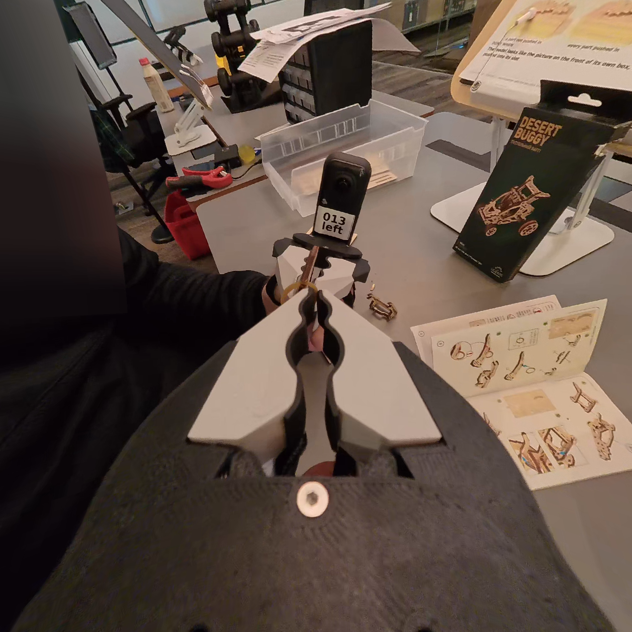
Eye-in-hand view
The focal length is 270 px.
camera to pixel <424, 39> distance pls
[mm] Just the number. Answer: 3950
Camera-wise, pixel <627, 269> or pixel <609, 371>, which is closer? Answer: pixel <609, 371>
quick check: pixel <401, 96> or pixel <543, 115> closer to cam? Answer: pixel <543, 115>
